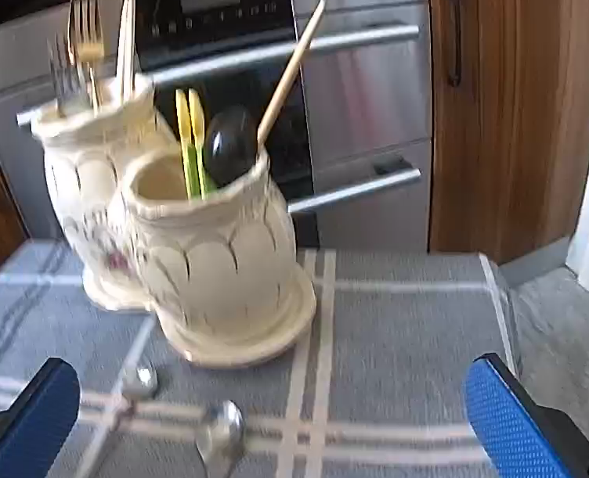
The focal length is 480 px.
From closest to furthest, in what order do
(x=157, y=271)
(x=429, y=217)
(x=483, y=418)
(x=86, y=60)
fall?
1. (x=483, y=418)
2. (x=157, y=271)
3. (x=86, y=60)
4. (x=429, y=217)

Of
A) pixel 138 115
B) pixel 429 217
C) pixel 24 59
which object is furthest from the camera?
pixel 429 217

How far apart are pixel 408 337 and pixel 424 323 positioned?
0.02 m

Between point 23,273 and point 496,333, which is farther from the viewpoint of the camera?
point 23,273

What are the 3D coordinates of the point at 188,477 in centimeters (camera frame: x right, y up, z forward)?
(-5.3, -12.4, 22.4)

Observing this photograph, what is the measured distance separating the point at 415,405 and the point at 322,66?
0.46 metres

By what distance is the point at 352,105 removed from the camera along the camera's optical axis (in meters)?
0.62

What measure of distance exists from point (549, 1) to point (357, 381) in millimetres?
714

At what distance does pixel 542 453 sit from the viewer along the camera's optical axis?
0.238ft

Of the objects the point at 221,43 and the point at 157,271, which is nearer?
the point at 157,271

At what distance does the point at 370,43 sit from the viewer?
21.36 inches

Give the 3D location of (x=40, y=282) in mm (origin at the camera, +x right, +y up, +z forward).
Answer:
(-220, -38, 376)

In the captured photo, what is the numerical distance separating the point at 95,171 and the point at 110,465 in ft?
0.55

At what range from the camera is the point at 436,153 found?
716mm

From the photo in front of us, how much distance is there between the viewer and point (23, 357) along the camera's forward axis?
0.997 feet

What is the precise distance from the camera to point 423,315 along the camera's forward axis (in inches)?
11.81

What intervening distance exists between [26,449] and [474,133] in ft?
2.49

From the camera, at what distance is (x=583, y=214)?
93.3 centimetres

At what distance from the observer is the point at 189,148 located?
0.879ft

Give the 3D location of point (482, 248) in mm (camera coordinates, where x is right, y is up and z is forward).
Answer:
(359, -19, 875)

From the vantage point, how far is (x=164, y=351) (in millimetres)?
301

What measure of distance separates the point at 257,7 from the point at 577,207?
818 millimetres

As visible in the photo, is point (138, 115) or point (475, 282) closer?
point (138, 115)
